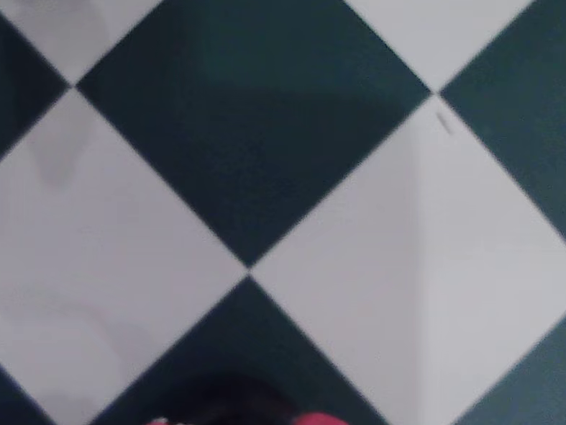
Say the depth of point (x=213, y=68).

5.0 in

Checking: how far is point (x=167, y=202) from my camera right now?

5.0 in

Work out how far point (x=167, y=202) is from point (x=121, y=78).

0.8 in

